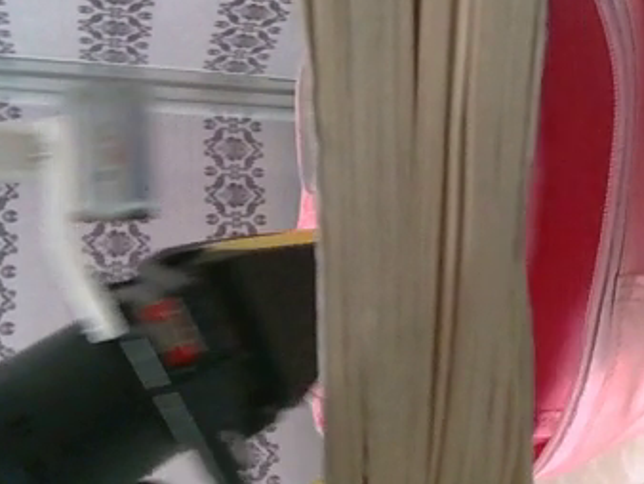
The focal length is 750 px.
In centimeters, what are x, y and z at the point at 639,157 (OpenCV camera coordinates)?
(10.0, -2.7, 22.7)

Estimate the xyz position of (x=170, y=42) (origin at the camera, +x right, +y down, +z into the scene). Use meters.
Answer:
(-0.160, -0.213, 0.822)

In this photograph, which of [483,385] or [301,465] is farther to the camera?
[301,465]

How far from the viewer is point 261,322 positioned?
0.778ft

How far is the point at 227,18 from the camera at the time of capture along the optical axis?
2.555ft

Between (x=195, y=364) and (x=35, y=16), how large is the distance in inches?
25.29

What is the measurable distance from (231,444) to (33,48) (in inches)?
27.80

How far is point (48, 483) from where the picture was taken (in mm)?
226

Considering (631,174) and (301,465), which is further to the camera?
(301,465)

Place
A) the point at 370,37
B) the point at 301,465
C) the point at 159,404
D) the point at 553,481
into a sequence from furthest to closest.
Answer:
1. the point at 301,465
2. the point at 553,481
3. the point at 159,404
4. the point at 370,37

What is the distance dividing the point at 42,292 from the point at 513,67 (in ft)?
2.719

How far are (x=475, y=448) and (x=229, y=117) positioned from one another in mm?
887

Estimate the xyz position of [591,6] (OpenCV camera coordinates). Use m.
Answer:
(0.086, -0.075, 0.230)

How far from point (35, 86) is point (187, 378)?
714 millimetres

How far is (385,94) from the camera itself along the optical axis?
0.049 m

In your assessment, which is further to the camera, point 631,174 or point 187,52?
point 187,52

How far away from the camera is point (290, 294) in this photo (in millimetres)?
244

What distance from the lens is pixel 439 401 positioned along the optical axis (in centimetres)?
5.4

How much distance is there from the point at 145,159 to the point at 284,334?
0.068m

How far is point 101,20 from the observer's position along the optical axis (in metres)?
0.774

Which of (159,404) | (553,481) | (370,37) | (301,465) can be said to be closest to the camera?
(370,37)

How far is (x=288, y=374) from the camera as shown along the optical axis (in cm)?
24.0

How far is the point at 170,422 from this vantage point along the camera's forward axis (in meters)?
0.228
